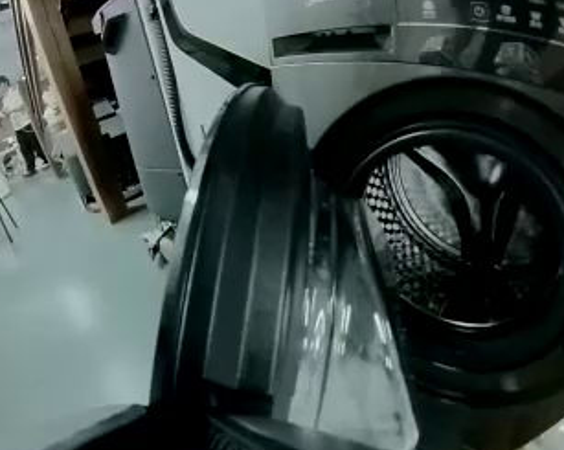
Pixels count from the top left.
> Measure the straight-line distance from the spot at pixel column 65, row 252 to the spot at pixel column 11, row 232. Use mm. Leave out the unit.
987
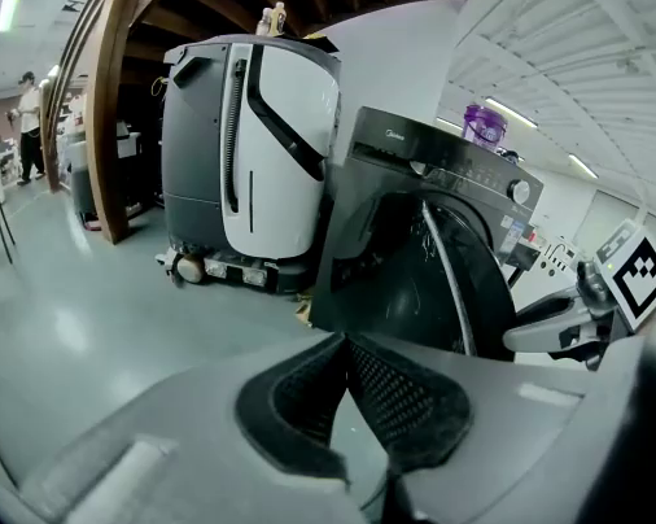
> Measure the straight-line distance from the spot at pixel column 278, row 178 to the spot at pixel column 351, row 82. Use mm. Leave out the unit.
1427
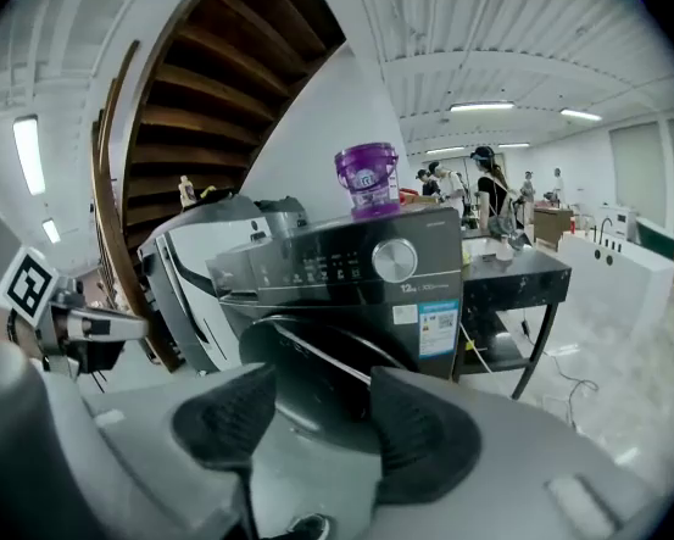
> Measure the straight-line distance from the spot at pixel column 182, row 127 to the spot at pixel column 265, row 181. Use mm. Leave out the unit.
925
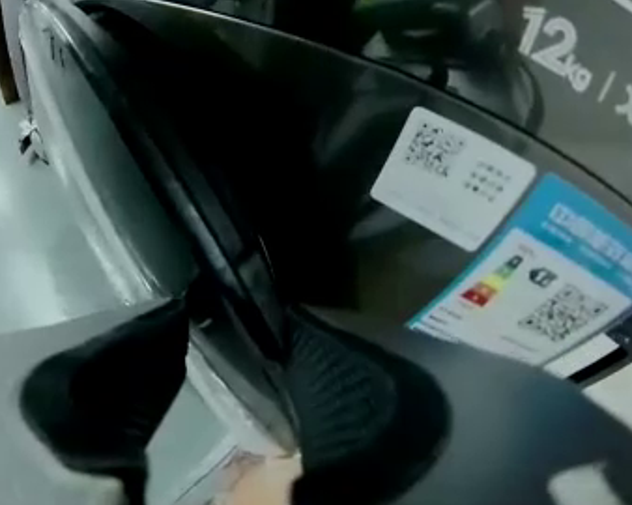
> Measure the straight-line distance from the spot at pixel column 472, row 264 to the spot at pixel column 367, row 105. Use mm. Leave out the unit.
67
